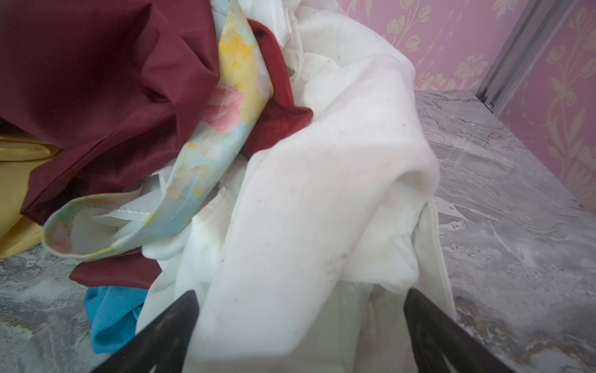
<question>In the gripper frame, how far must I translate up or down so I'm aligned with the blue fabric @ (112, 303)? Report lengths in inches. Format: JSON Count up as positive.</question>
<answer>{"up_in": -2}</answer>
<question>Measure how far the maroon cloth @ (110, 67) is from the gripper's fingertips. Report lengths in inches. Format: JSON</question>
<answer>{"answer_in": 6}</answer>
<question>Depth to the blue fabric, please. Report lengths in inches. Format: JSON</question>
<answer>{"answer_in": 6}</answer>
